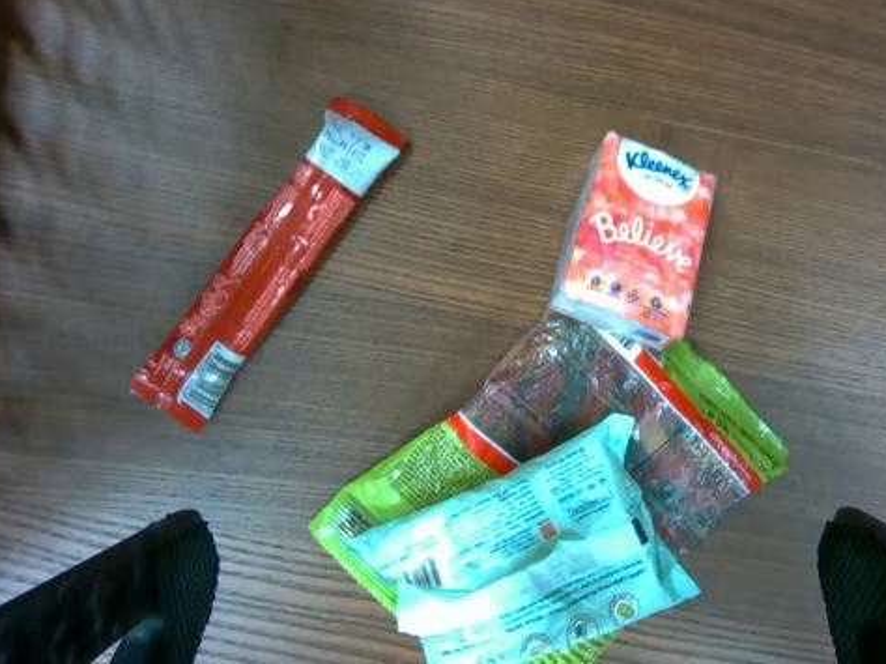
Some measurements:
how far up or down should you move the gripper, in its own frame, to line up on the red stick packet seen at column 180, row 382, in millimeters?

58 down

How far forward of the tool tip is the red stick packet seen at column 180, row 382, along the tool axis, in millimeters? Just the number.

145

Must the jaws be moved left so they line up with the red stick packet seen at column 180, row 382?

Yes.

